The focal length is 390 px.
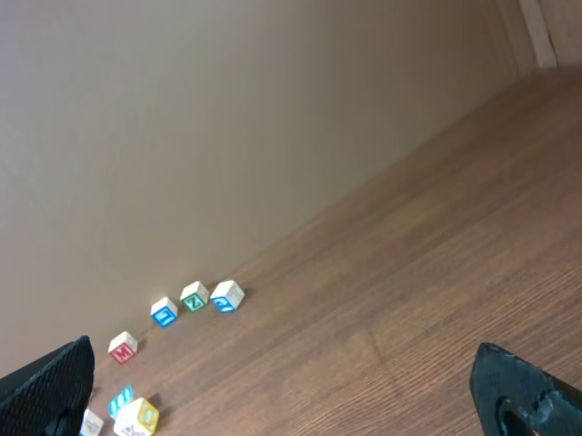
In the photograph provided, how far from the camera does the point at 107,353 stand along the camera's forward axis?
2.107 feet

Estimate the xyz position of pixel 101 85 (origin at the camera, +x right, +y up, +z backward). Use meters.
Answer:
(-0.264, 0.185, -0.537)

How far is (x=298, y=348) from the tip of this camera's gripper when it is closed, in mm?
326

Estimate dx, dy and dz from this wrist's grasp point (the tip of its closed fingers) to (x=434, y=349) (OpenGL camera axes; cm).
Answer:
(11.6, -7.0, -22.0)

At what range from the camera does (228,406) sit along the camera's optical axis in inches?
15.29

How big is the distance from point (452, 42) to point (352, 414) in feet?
1.896

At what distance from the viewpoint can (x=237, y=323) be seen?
0.509m

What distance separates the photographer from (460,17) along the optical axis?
24.36 inches

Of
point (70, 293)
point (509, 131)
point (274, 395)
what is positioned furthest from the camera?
point (70, 293)

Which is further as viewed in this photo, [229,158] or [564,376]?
[229,158]

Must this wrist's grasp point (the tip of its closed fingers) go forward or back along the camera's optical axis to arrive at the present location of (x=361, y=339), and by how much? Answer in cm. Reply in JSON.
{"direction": "forward", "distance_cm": 27.2}

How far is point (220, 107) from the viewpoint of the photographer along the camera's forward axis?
0.579 metres

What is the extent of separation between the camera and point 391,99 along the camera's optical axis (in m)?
0.631

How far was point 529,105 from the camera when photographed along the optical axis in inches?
22.52

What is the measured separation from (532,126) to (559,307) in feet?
1.050

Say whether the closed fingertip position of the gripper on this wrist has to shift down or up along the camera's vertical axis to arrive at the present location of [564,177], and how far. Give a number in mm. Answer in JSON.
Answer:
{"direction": "up", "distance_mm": 76}

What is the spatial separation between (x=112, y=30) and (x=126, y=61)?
4.1cm

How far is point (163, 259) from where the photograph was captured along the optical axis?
0.622m

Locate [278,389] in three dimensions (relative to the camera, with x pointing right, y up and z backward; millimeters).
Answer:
(-12, -162, -370)

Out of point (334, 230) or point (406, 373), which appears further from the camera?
point (334, 230)

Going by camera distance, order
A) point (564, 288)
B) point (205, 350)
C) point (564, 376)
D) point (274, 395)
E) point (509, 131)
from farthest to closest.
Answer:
1. point (509, 131)
2. point (205, 350)
3. point (274, 395)
4. point (564, 288)
5. point (564, 376)

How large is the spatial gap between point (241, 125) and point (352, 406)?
42.2 centimetres

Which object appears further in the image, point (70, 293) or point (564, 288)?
point (70, 293)

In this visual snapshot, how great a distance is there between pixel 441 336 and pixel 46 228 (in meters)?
0.552

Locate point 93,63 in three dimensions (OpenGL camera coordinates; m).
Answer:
(-0.270, 0.212, -0.529)

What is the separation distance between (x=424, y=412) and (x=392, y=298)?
0.420ft

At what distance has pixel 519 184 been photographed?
1.413 feet
